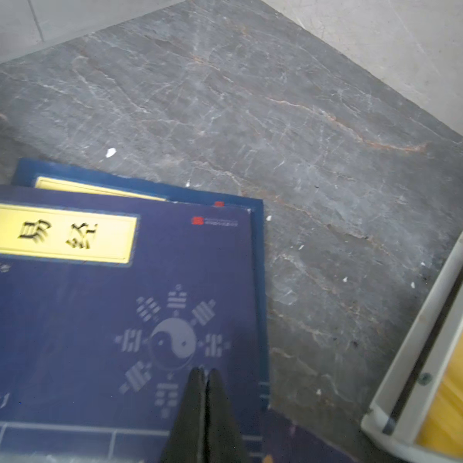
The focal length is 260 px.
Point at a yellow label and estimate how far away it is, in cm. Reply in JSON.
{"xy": [22, 230], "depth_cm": 16.1}
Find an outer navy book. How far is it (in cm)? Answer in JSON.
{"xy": [81, 294], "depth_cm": 14.7}
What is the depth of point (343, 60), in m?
0.34
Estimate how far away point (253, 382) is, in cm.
13.0
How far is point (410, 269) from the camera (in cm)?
21.4
